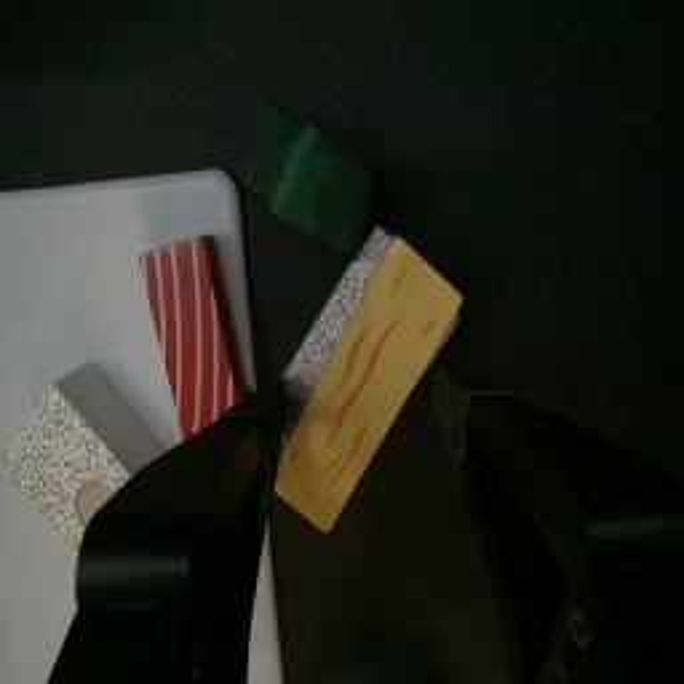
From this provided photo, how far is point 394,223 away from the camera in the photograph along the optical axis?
15.6 centimetres

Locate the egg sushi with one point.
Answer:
(370,383)
